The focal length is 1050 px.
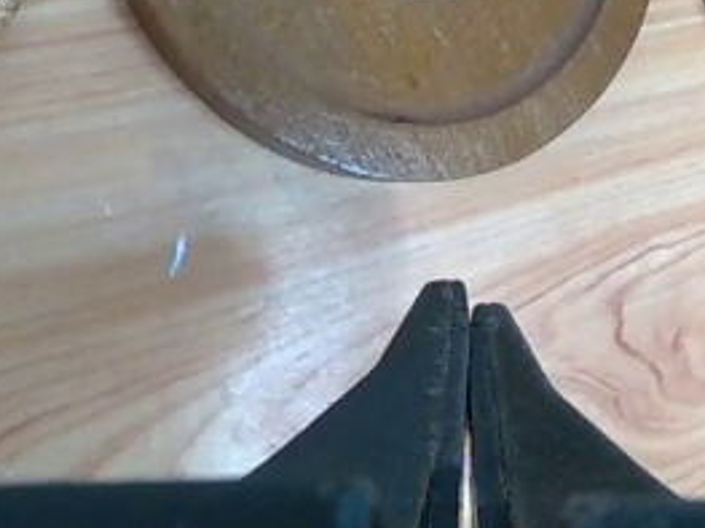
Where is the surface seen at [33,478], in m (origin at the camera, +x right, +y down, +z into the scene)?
(-0.050, 0.033, 0.174)

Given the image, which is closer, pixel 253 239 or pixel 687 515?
pixel 687 515

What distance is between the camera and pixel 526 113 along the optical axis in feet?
0.633

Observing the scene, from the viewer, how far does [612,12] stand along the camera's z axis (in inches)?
7.85

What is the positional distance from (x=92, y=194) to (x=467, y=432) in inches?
3.78

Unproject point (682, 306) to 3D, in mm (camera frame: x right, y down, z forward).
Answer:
(73, 10, 226)

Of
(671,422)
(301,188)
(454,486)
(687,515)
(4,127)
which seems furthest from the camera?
(671,422)

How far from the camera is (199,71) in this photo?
0.557 ft

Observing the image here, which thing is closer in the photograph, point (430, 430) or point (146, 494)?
point (146, 494)

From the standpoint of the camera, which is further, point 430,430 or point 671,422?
point 671,422

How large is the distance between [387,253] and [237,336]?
3.2 cm

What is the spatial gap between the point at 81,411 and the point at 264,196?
0.046 metres

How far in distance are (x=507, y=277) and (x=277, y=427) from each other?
54mm

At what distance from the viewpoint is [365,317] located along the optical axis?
195 mm

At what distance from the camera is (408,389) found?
0.104 metres

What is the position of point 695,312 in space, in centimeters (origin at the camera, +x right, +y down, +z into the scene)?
(7.6, 1.1, 22.7)

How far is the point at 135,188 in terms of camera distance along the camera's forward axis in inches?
6.96

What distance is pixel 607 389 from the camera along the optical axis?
21.9cm

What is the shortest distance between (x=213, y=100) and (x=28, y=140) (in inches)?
1.15

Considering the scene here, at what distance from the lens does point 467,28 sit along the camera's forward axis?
18.9 centimetres

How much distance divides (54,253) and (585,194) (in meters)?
0.104

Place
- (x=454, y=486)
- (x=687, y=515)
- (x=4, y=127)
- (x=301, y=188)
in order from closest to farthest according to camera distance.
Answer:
(x=687, y=515) → (x=454, y=486) → (x=4, y=127) → (x=301, y=188)

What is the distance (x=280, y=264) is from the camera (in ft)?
0.616
